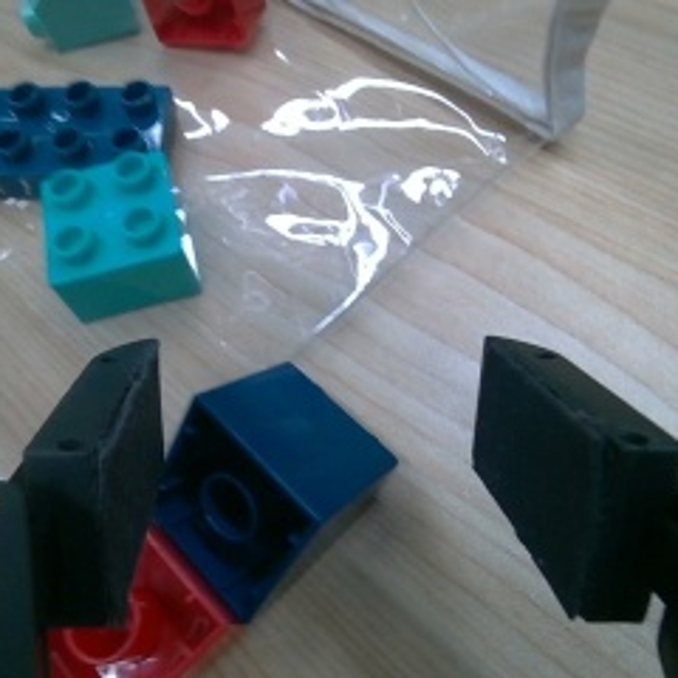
To slide the blue brick seen at (29, 131) away from the centre of the photo, which side of it should I push, right or left?
(1) right
(2) left
(1) right
A person stands in front of the camera, facing it. Which of their hands, right or left, is farther from the teal brick seen at (117, 244)?
(1) right
(2) left
(2) left
In top-left-origin pixel coordinates, would checking whether the y of the blue brick seen at (29, 131) is below the y of the teal brick seen at (117, 244) numerically return true?
(1) no
(2) yes
(2) yes
Taking image rows numbered from the top, is the row of the blue brick seen at (29, 131) minus the row of the teal brick seen at (117, 244) positive or negative?
(1) positive
(2) negative
(2) negative
